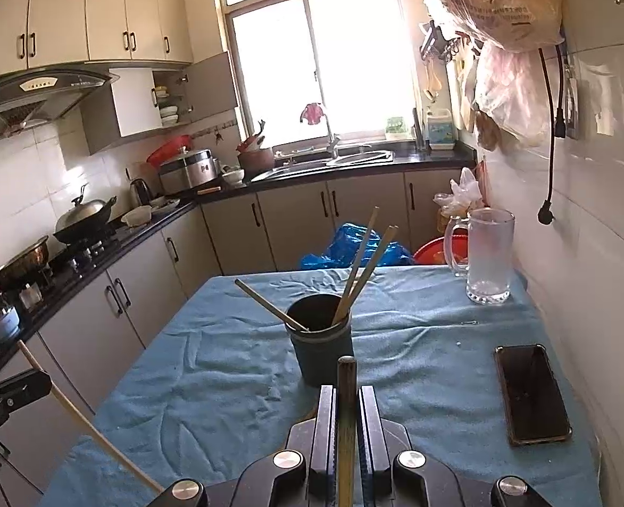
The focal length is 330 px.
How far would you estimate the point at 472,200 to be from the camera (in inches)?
45.39

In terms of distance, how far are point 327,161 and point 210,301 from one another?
4.225 ft

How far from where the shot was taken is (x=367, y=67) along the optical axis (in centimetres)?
180.5

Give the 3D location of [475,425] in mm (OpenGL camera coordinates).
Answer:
(182, -187, -293)

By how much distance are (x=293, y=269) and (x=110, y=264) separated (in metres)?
0.97

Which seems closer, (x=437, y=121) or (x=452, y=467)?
(x=452, y=467)

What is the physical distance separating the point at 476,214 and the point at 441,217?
806mm

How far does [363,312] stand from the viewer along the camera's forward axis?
1.792 ft

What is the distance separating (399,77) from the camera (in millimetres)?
1784

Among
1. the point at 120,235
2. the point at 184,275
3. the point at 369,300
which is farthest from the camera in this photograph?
the point at 184,275

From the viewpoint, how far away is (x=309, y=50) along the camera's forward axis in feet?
6.06

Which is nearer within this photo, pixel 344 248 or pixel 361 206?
pixel 344 248

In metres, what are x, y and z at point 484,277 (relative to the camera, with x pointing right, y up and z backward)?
(0.286, -0.032, -0.488)

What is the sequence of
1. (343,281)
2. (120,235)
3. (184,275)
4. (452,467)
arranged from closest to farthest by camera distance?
1. (452,467)
2. (343,281)
3. (120,235)
4. (184,275)

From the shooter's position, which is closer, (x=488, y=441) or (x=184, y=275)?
(x=488, y=441)

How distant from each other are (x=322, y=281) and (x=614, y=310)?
21.98 inches

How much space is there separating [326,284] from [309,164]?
1.35 metres

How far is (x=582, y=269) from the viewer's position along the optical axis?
17.99 inches

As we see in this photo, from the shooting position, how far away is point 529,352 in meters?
0.36

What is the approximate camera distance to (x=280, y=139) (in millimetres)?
2150

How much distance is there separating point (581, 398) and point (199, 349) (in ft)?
2.40

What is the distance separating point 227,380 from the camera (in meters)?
0.45

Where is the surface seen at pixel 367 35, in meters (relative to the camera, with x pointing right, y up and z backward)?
(0.306, 1.405, -1.719)
